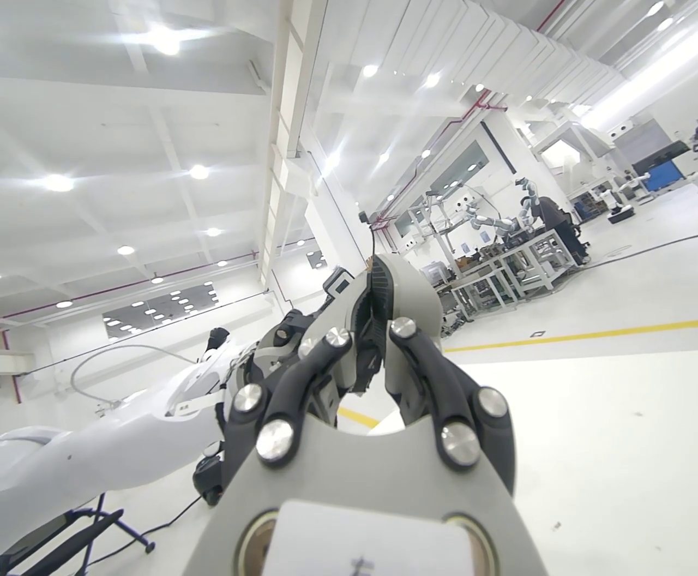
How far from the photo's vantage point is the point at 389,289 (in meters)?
0.103

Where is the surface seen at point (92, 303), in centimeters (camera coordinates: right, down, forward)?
(-558.3, 67.2, 489.2)

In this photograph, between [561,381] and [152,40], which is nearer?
[561,381]

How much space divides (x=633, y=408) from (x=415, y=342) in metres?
0.492

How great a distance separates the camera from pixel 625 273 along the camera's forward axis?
2.816 meters

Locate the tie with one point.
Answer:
(373,237)

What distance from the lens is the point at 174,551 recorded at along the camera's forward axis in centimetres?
181.5

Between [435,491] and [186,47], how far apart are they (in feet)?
12.959

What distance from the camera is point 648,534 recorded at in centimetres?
21.6

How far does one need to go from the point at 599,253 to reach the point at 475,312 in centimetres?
215.9

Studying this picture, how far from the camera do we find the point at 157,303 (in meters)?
5.714

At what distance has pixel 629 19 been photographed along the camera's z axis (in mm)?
4171

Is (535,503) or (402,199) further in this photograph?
(402,199)

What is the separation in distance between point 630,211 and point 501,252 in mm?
3196

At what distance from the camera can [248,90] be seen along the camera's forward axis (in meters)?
2.983

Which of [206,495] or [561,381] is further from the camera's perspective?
[206,495]

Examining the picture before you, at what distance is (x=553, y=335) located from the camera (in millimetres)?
2213

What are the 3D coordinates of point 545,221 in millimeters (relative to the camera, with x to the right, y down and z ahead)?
(2773, -766, 3839)
